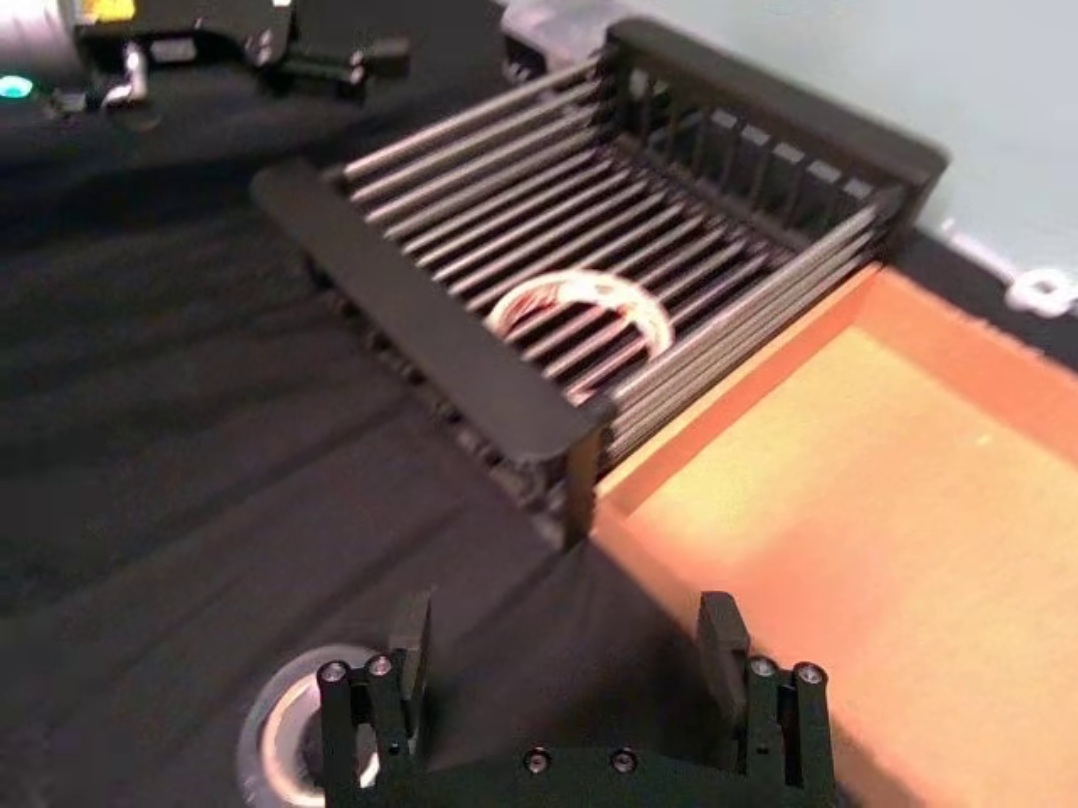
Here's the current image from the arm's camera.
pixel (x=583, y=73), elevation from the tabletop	69 mm
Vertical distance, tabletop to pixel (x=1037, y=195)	46 mm
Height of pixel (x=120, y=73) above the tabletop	112 mm
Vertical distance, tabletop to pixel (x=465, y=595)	0 mm
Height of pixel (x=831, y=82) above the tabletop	54 mm
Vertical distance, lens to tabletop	268 mm
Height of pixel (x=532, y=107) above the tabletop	60 mm
